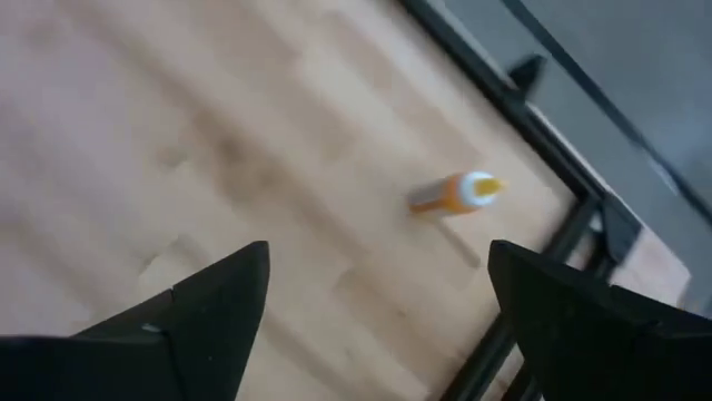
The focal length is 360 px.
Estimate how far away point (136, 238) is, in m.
0.298
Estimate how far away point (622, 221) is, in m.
0.410
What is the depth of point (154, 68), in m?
0.320
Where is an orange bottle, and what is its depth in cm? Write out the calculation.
Position in the image: (456, 192)
Edge pixels: (452, 174), (458, 214)
Size in the image = √((458 - 452)² + (214 - 174)²) = 40 px
Physical size ≈ 3.3 cm
Distance = focal length × physical size / size in the image = 360 × 3.3 / 40 = 29.7 cm
